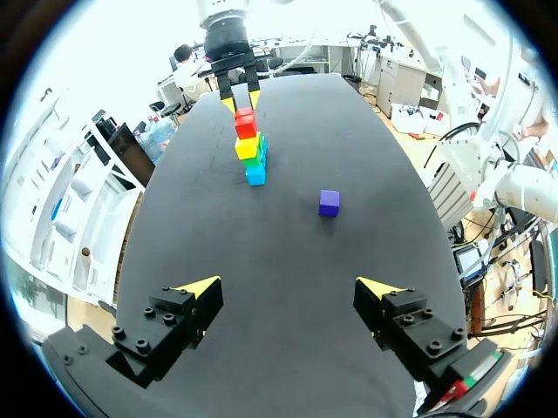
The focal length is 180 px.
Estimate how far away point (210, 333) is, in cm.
21.4
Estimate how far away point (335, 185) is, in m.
0.328
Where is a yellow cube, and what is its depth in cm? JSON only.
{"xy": [247, 147], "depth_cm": 28.4}
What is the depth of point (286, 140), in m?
0.414
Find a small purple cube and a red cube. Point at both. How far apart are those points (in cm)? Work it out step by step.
Small purple cube: at (330, 198), depth ≈ 28.0 cm
Red cube: at (245, 124), depth ≈ 26.3 cm
Difference across the image ≈ 17.8 cm
Depth difference = 28.0 - 26.3 = 1.7 cm
Distance = √(difference across the image² + depth difference²) = √(17.8² + 1.7²) = 17.9 cm
